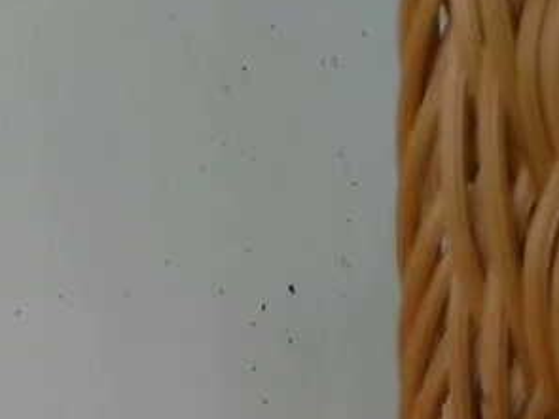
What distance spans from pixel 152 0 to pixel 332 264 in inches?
2.97

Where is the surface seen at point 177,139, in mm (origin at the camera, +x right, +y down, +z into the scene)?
(-21, -15, 243)

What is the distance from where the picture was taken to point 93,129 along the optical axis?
23.2 cm

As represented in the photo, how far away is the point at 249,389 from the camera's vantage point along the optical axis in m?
0.261

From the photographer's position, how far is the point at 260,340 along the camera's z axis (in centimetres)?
26.1

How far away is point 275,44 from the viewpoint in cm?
25.2

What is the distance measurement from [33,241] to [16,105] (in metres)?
0.027

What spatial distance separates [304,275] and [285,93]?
42mm

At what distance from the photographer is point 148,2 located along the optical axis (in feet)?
0.770

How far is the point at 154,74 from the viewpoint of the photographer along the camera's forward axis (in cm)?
23.7

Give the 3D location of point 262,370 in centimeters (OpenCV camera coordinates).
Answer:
(-0.4, 3.6, 26.2)

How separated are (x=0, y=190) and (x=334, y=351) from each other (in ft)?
0.298

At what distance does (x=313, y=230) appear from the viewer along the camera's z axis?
0.265m

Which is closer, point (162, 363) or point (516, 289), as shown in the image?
point (516, 289)

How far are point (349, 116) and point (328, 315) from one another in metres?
0.046

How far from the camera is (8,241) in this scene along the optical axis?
0.226 m

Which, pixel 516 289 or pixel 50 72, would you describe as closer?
pixel 516 289

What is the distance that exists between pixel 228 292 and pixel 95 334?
1.26 inches

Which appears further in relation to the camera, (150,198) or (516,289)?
(150,198)

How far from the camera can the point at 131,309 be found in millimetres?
243

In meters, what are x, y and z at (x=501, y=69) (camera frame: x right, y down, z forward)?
(0.021, -0.013, 0.111)
